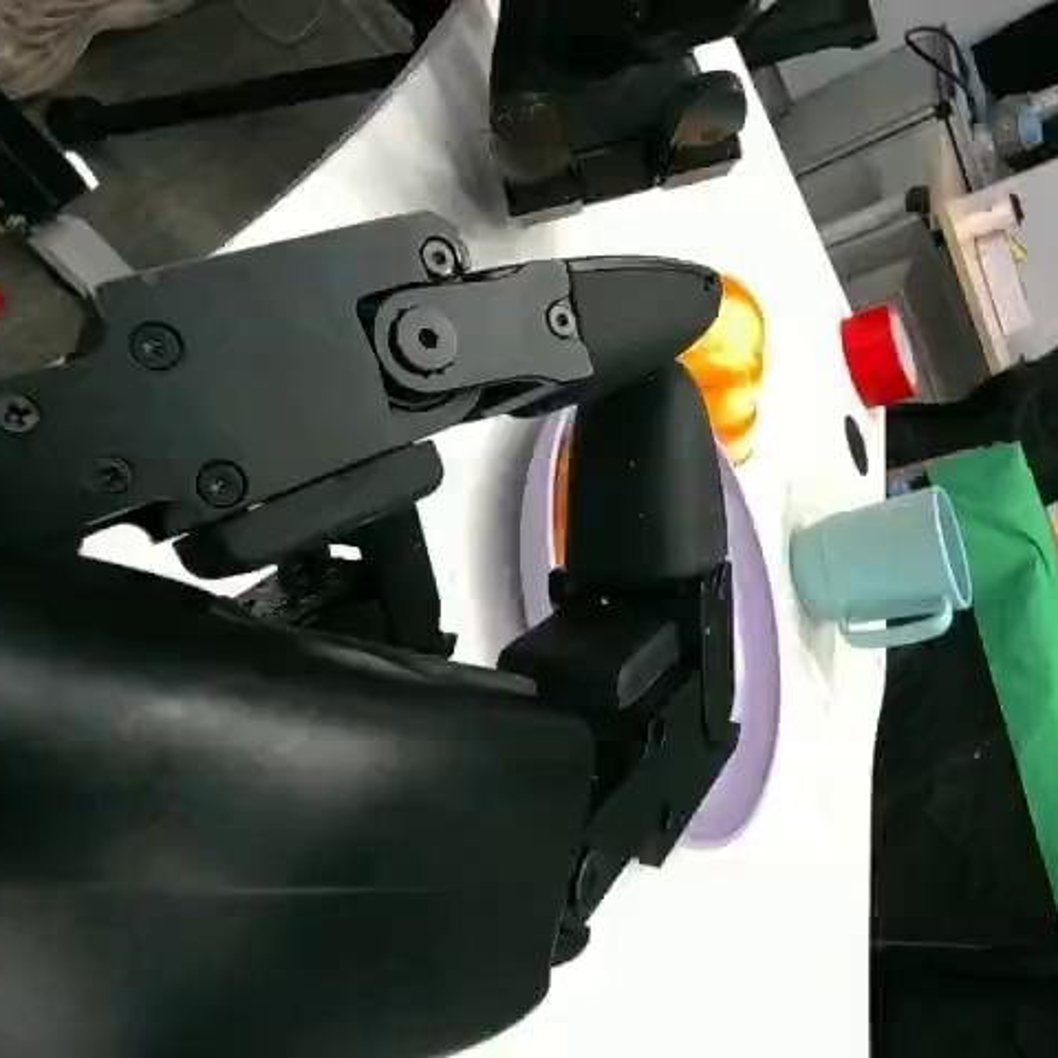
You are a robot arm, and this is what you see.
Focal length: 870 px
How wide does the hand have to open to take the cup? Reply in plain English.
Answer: Something like 11.4 centimeters.
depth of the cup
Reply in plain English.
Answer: Close to 52.9 centimeters.
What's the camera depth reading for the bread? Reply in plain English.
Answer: The depth is 44.5 centimeters.
